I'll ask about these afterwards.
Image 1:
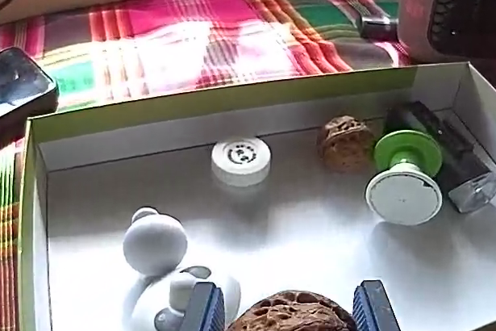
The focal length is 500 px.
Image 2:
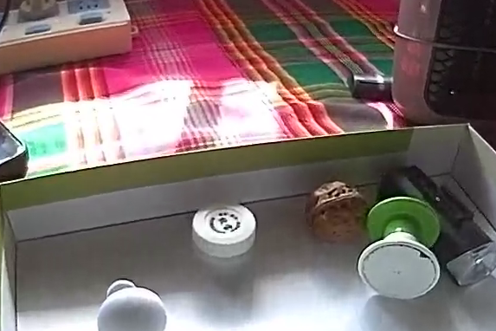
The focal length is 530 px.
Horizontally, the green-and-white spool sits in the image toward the right.
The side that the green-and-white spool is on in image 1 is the right.
